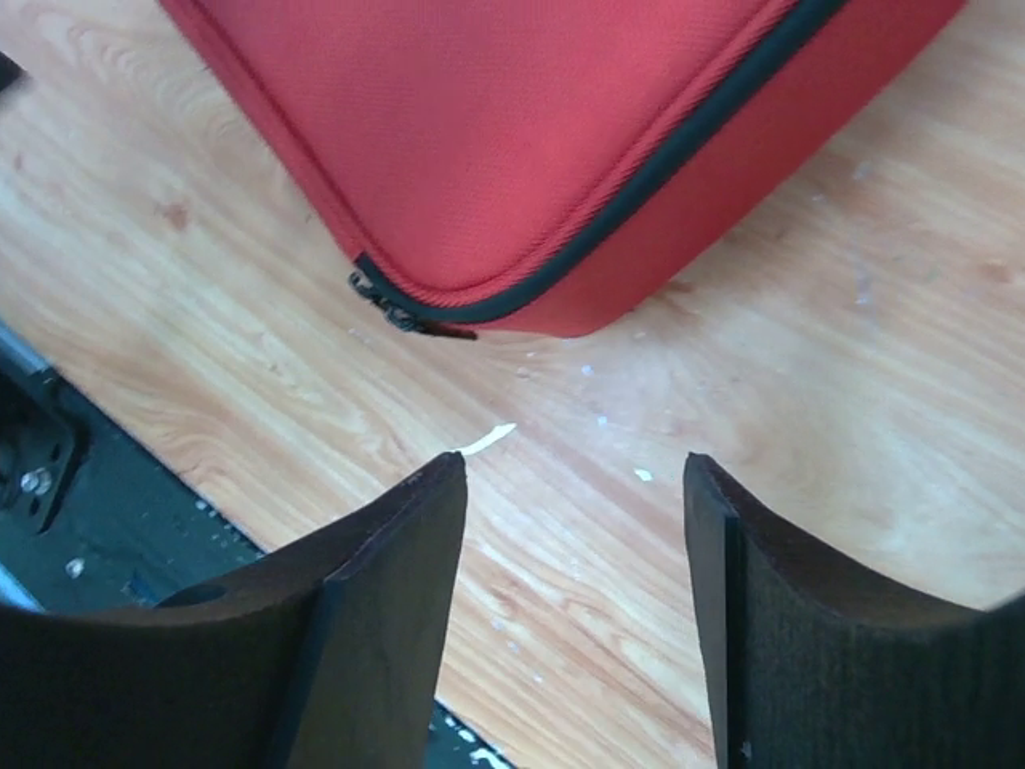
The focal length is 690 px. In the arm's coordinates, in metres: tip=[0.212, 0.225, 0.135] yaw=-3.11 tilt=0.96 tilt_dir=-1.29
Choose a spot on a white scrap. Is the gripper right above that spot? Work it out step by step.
White scrap: pixel (500, 431)
Where the gripper would land: (687, 446)
Error right in the image ~ -0.080 m
Error up in the image ~ 0.005 m
Image right, in the arm's axes = (cos(yaw), sin(yaw)) = (cos(-3.11), sin(-3.11)) = (-1.000, -0.032)
Image up, in the arm's axes = (-sin(yaw), cos(yaw)) = (0.032, -1.000)
Move = error right * image right + error up * image up = -0.080 * (-1.000, -0.032) + 0.005 * (0.032, -1.000) = (0.080, -0.002) m
Target = tip + move = (0.212, 0.225) + (0.080, -0.002) = (0.292, 0.223) m
Distance to move = sqrt(0.080**2 + (-0.002)**2) = 0.080 m
Lined up (within 0.02 m)? 0.080 >= 0.02, so no
